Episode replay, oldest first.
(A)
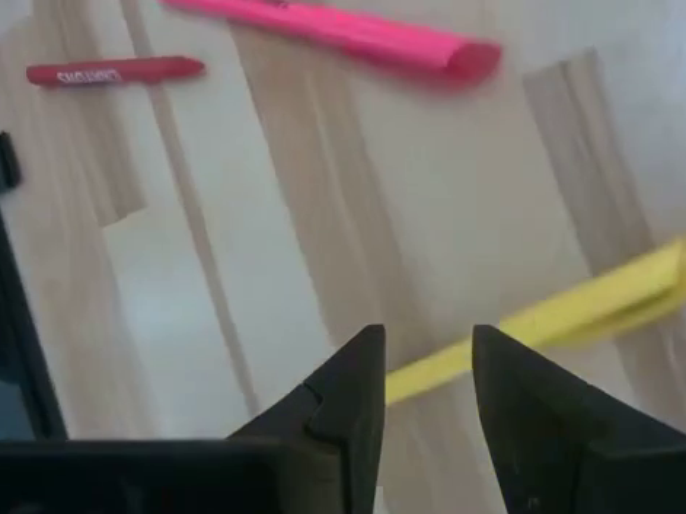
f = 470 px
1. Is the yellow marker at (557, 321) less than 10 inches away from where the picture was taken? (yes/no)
Yes
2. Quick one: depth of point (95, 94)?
About 8.2 inches.
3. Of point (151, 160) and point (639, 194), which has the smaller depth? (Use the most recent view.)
The nearer one is point (639, 194).
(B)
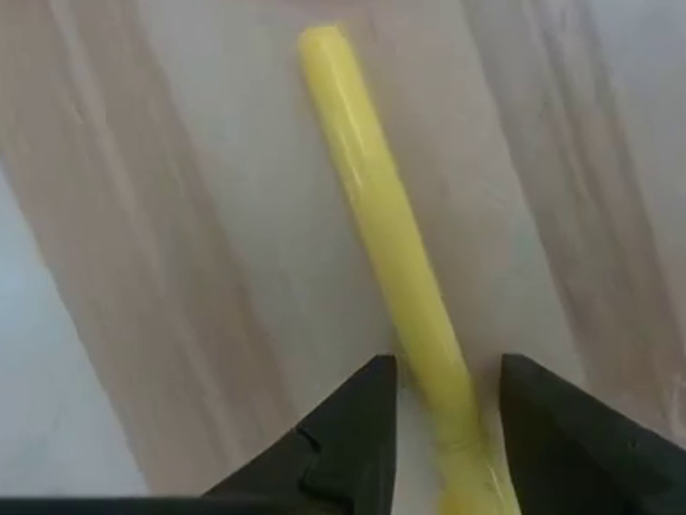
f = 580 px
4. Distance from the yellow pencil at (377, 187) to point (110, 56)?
Best guess: 2.1 inches.
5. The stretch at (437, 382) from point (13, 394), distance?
Somewhere around 3.4 inches.
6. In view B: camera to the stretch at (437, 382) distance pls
4.1 inches or so.
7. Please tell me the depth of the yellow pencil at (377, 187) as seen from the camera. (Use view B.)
4.0 inches or so.
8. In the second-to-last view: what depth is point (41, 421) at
It's 9.0 inches away.
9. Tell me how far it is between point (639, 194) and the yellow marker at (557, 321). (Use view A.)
My estimate is 1.7 inches.
